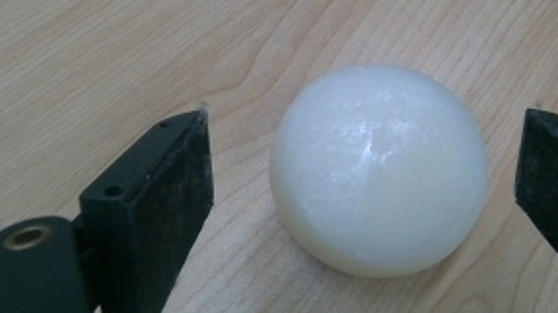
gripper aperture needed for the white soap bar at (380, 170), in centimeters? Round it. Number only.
6
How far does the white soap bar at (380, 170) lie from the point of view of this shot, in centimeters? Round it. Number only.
12
